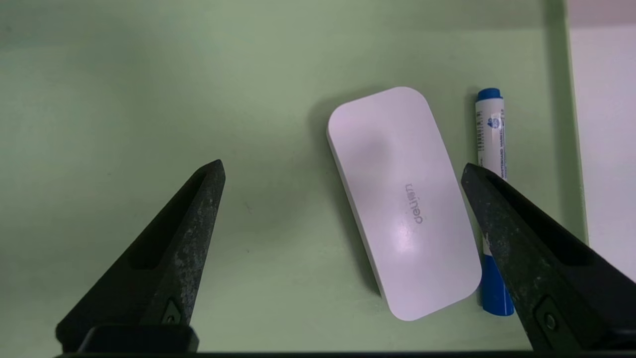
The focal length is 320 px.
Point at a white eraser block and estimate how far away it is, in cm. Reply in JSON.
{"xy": [402, 199], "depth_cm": 17.6}
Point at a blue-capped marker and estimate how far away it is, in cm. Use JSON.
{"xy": [489, 149], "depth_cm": 20.2}
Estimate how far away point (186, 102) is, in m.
0.19
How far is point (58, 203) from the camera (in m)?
0.18
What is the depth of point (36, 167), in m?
0.18
